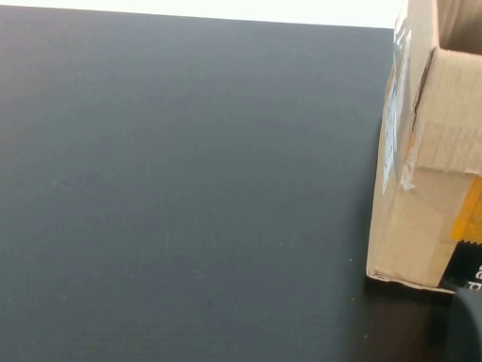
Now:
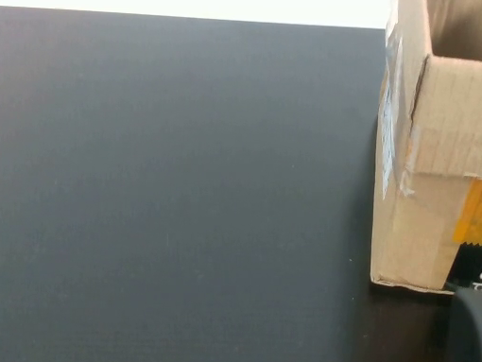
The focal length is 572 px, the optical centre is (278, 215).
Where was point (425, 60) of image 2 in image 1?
[432, 53]
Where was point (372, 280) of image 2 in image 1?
[368, 274]
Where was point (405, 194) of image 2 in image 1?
[405, 188]
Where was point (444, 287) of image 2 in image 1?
[439, 285]
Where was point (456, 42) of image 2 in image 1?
[465, 42]
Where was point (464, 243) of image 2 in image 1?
[462, 241]
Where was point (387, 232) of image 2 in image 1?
[385, 226]
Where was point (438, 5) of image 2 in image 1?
[448, 3]
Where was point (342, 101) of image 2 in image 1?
[348, 96]
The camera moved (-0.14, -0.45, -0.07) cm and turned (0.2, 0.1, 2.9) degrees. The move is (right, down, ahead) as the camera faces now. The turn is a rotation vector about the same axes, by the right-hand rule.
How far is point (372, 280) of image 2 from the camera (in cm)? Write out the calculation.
Match in image 1: (368, 274)
Lens distortion: small
Corrected for the turn = (368, 274) rotated by (-0.2, -0.1, -2.9) degrees = (370, 271)
Parallax in y = 271 - 280 = -9 px, too small to triangulate
Depth by eye ~ 31.9 cm
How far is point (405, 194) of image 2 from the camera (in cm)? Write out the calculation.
Match in image 1: (405, 188)
Lens distortion: small
Corrected for the turn = (405, 188) rotated by (-0.2, -0.1, -2.9) degrees = (402, 184)
Parallax in y = 184 - 194 = -10 px
Pixels from centre = 184 - 215 = -31 px
Depth = (focal length * move down - pixels from centre * move ahead) / parallax = (572 * (-0.45) - (-31) * (-0.07)) / (-10) = (-257.4 - 2.17) / (-10) = -259.57 / (-10) = 26.0 cm
